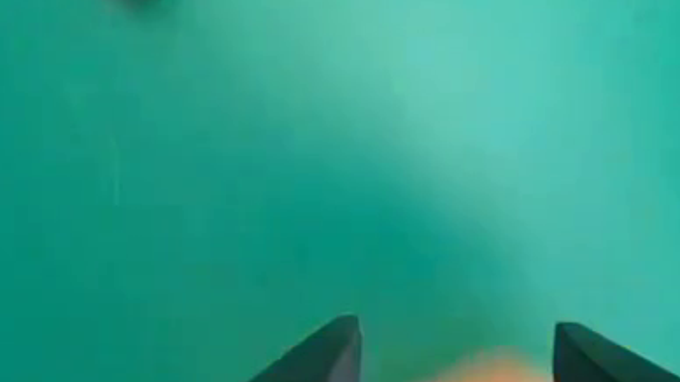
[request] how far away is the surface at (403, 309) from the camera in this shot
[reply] 21.9 centimeters.
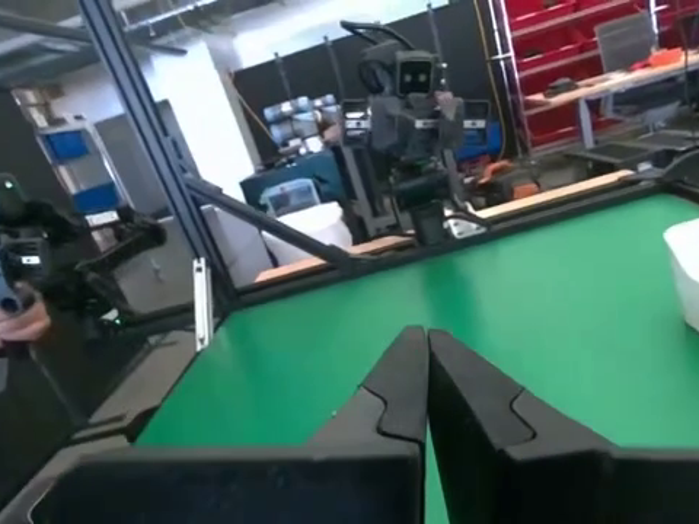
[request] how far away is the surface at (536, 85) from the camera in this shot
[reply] 361.8 centimeters.
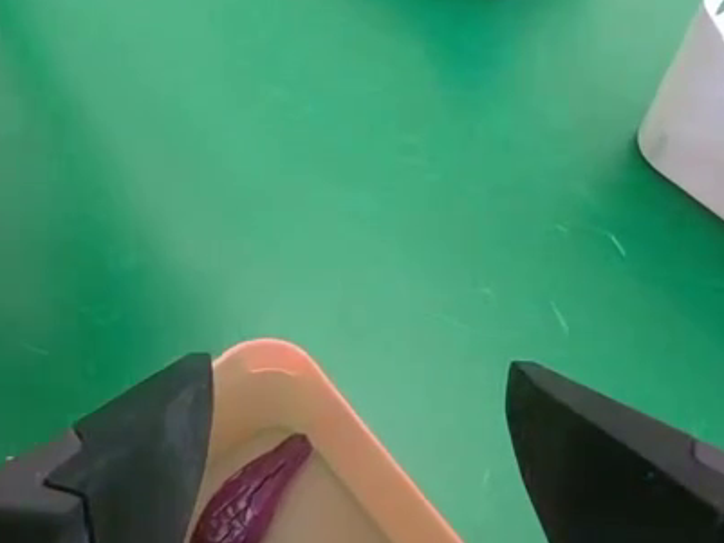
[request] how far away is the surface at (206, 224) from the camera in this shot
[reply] 27.8 centimeters.
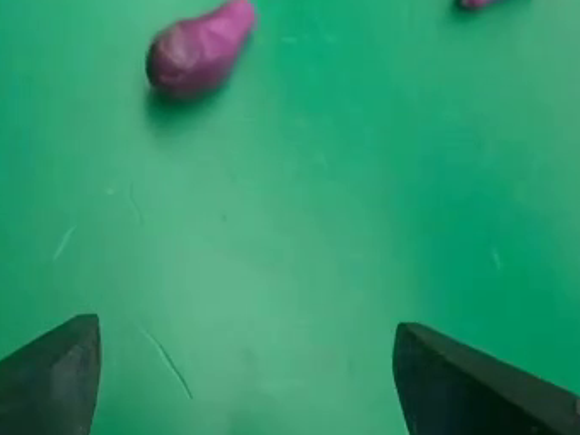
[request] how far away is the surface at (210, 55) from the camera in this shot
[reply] 19.6 centimeters.
